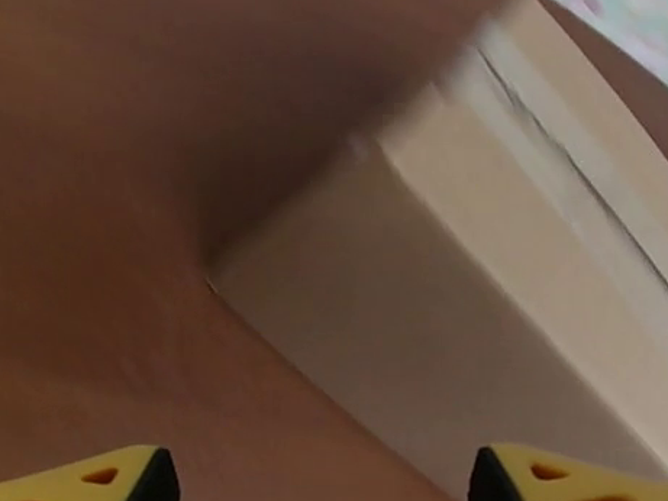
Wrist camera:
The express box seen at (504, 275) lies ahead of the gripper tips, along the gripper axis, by 8.7 centimeters.
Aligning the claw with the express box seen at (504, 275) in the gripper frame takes 5.2 centimeters right and 2.9 centimeters down.
